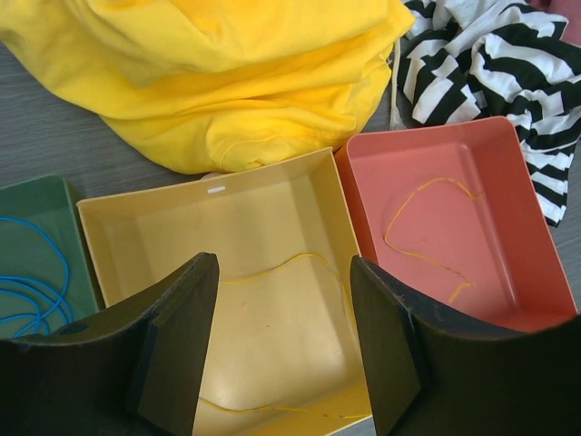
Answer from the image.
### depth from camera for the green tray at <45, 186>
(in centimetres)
It's 23.1 cm away.

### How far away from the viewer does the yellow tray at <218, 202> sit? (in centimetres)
The depth is 30.9 cm.

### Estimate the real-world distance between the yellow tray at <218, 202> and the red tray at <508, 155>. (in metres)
approx 0.283 m

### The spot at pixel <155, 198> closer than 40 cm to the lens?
Yes

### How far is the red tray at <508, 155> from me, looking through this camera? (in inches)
The depth is 13.6 in.

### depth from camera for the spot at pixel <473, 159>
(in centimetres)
Estimated at 38.6 cm.

